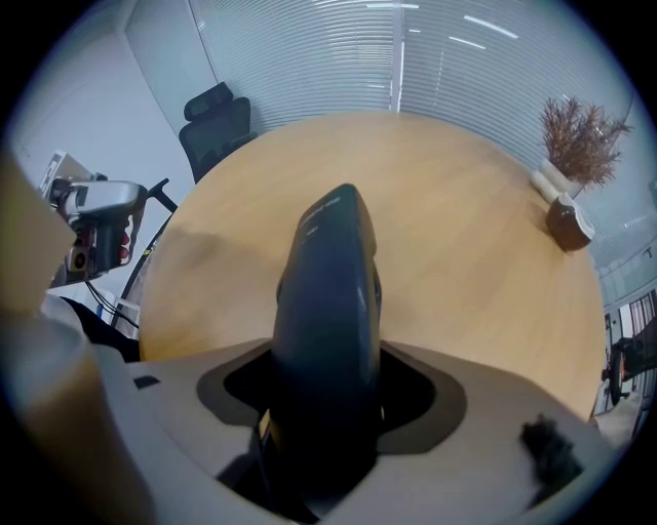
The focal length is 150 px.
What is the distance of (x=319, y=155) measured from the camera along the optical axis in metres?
0.240

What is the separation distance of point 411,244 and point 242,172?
1.006 feet

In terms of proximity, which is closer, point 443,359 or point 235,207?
point 443,359

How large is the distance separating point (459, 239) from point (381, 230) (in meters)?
0.086

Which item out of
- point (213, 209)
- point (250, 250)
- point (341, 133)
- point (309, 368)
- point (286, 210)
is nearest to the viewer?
point (309, 368)

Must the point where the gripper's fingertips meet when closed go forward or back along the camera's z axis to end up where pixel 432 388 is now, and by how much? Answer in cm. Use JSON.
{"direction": "back", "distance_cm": 4.4}

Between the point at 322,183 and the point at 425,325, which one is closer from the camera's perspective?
the point at 425,325

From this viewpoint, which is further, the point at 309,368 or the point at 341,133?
the point at 341,133

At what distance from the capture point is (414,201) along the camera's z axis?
0.164m

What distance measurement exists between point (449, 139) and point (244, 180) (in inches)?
18.79

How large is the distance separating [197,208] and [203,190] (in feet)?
0.217

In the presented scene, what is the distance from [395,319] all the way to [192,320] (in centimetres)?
18.6

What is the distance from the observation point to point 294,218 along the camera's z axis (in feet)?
0.542

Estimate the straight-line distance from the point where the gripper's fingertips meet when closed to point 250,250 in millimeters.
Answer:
109

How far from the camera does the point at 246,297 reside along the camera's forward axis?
0.412 ft

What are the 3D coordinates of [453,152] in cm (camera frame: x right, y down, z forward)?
(25.8, -23.2, 23.4)

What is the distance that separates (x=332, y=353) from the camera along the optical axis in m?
0.079

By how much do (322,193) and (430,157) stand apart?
0.718ft

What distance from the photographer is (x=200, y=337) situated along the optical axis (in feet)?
0.360

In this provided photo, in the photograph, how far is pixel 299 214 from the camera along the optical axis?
0.168 meters

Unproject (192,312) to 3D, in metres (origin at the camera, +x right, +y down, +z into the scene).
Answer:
(-0.140, 0.051, 0.123)

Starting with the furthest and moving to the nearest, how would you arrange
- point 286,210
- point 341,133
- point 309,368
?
point 341,133
point 286,210
point 309,368

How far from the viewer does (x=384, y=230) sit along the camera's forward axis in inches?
5.78

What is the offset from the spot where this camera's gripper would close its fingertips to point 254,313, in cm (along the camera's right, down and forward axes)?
(-5.7, -1.0, 1.2)

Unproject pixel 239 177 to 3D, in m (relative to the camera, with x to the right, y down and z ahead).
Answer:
(-0.165, -0.153, 0.237)

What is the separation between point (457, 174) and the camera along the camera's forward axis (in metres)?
0.191

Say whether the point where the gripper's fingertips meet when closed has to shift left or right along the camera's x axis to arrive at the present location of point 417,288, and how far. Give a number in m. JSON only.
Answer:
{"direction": "right", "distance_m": 0.078}
